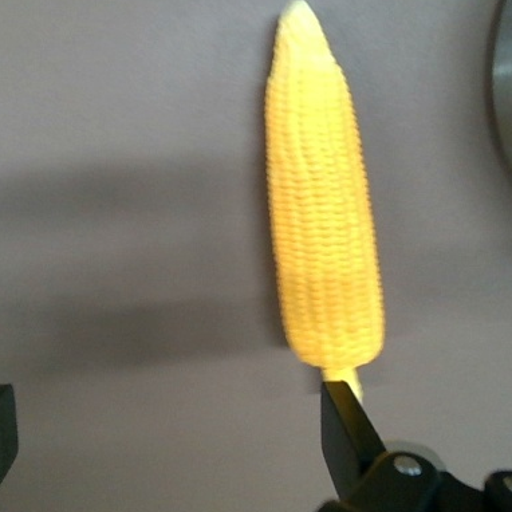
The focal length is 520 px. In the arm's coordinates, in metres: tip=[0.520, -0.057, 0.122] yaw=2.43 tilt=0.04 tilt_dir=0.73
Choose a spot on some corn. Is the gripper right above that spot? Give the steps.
Corn: pixel (325, 245)
Going straight down, the gripper lands at: (183, 277)
Offset right in the picture: about 0.069 m
Offset up in the picture: about 0.024 m
Picture right, in the arm's axes = (cos(yaw), sin(yaw)) = (cos(2.43), sin(2.43)) = (-0.757, 0.653)
Picture up, in the arm's axes = (-sin(yaw), cos(yaw)) = (-0.653, -0.757)
Move = offset right * picture right + offset up * picture up = 0.069 * (-0.757, 0.653) + 0.024 * (-0.653, -0.757) = (-0.068, 0.027) m
Goal = tip + move = (0.520, -0.057) + (-0.068, 0.027) = (0.452, -0.030) m
Length of the move = sqrt((-0.068)^2 + 0.027^2) = 0.073 m
Lined up (within 0.02 m)? 0.073 >= 0.02, so no
